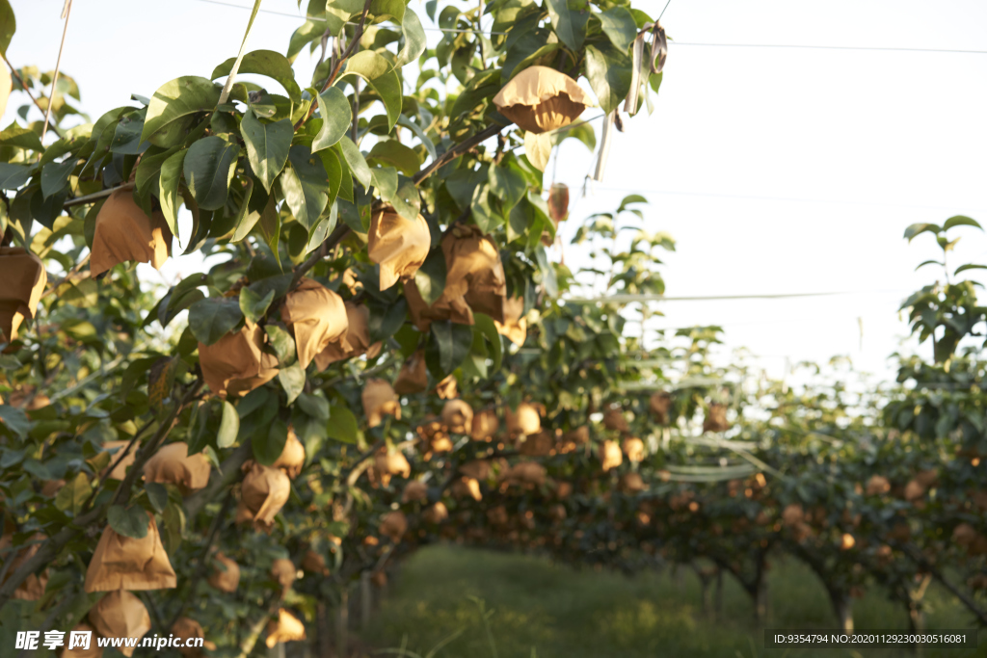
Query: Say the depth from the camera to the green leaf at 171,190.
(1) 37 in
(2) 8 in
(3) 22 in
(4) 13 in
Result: (1) 37 in
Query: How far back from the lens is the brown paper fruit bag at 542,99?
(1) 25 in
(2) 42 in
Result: (2) 42 in
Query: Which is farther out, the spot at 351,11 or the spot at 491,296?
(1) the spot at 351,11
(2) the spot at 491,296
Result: (2) the spot at 491,296
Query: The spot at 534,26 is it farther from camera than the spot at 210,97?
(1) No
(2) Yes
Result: (2) Yes
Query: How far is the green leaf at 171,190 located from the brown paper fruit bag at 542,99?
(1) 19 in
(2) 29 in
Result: (1) 19 in
